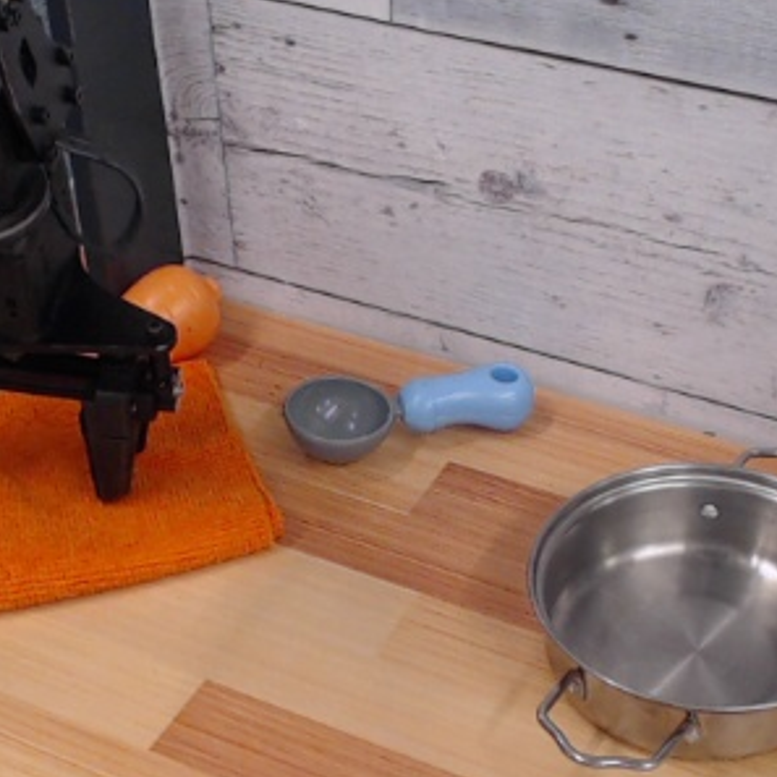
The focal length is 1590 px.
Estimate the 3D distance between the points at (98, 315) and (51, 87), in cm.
7.8
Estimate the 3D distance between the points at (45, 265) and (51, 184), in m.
0.026
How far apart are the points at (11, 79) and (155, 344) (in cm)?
9.8
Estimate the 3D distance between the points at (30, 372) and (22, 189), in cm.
7.1
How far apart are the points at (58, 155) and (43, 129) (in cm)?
1.5
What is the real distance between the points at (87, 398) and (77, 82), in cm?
9.7
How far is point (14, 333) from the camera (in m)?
0.456
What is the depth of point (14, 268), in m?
0.434
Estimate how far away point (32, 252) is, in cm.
43.8
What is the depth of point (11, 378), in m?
0.482
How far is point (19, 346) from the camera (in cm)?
46.0
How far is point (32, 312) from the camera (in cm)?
44.9
